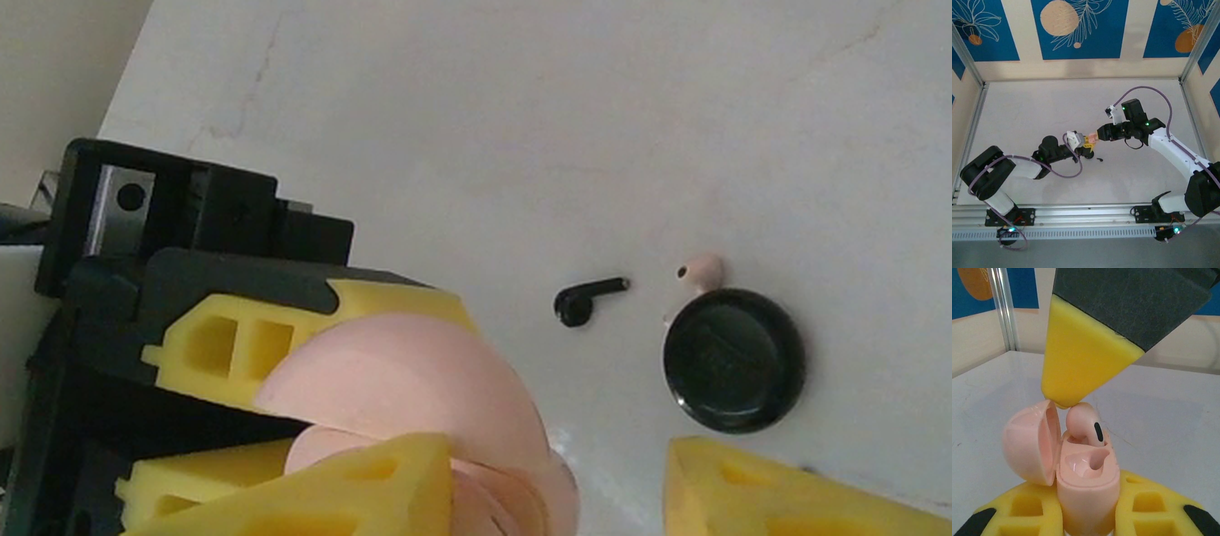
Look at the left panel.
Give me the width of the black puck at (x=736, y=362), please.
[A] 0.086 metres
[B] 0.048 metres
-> B
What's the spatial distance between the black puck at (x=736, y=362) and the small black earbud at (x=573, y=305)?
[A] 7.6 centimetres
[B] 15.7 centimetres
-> A
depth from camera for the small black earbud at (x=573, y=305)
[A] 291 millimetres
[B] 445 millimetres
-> A
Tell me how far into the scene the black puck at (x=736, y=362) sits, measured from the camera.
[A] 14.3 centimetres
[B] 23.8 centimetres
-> B
